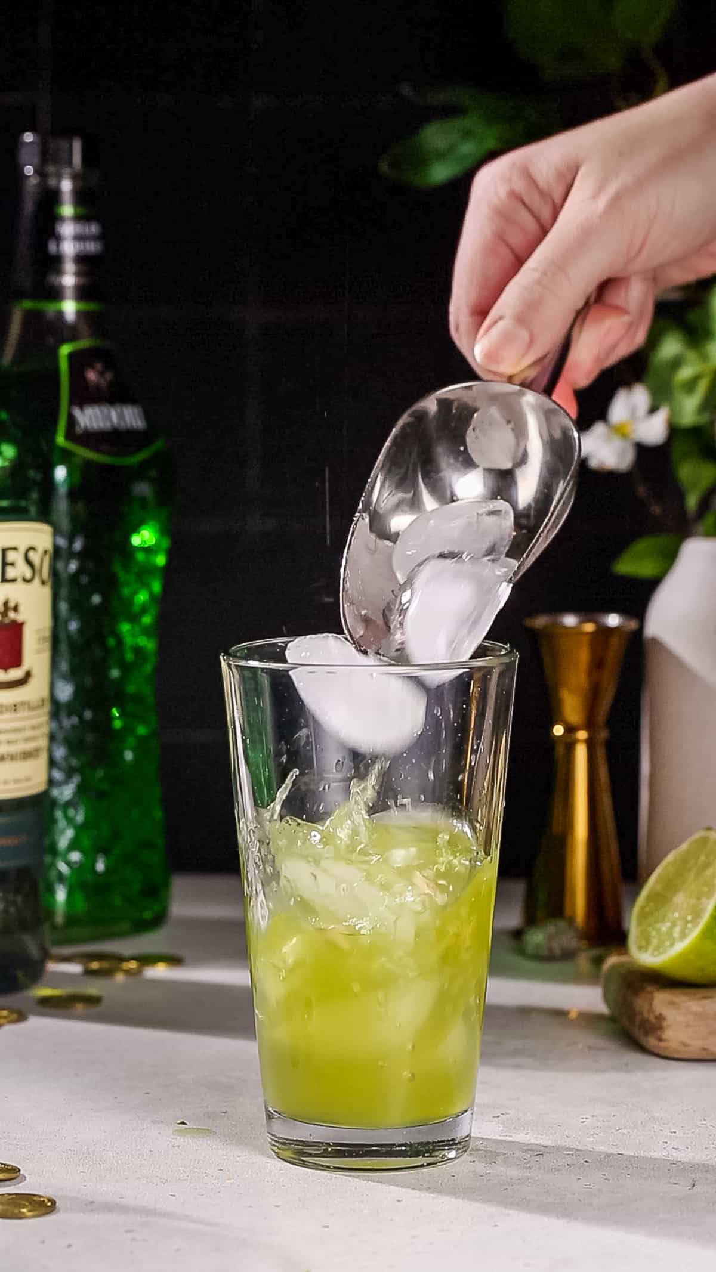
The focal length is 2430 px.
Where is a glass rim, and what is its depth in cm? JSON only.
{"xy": [380, 668], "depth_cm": 67.5}
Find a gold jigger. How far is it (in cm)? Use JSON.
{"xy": [579, 775], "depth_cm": 91.4}
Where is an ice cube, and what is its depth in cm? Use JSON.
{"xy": [356, 695], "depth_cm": 67.7}
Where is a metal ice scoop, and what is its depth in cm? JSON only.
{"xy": [456, 473], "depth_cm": 77.7}
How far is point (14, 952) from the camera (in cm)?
86.6
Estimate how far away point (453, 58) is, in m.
0.998
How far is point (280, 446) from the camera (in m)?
0.997
